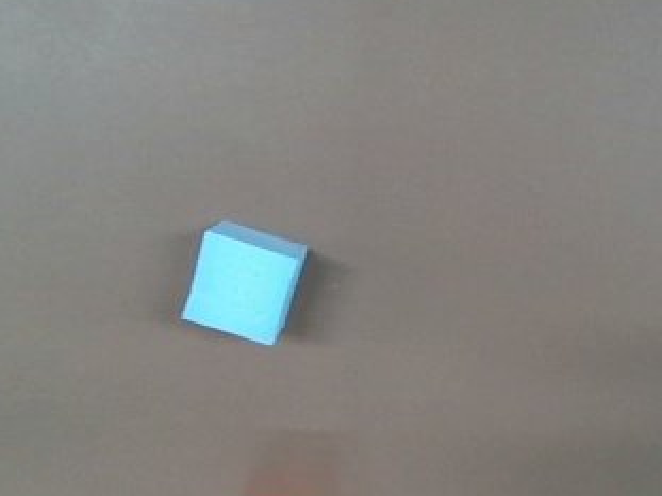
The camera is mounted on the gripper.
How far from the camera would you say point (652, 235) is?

0.564 meters.

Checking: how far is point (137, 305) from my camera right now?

0.596 meters.

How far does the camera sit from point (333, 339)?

0.590 meters.

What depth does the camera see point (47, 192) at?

0.587 meters.

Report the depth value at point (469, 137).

0.563 meters.

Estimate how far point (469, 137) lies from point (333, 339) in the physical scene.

0.170 meters.

